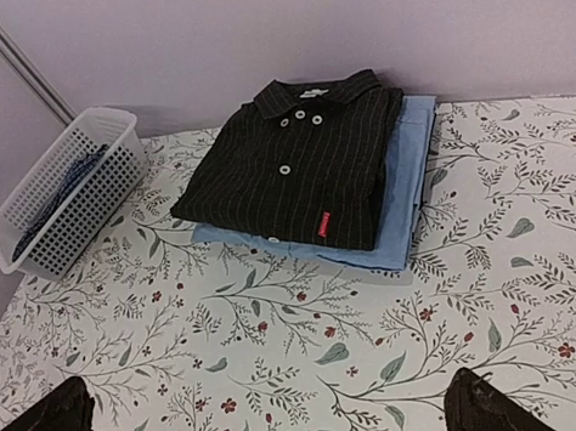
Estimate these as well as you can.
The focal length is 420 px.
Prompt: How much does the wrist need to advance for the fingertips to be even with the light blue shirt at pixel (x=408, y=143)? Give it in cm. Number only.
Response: 35.4

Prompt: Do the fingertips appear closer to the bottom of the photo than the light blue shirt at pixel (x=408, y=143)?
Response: yes

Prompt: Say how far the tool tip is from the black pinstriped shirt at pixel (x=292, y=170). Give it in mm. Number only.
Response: 350

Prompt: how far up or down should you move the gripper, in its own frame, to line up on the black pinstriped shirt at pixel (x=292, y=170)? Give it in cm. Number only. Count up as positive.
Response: -7.9

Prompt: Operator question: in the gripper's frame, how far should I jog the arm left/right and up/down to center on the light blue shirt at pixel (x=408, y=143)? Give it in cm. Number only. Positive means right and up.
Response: [+16.1, -5.3]

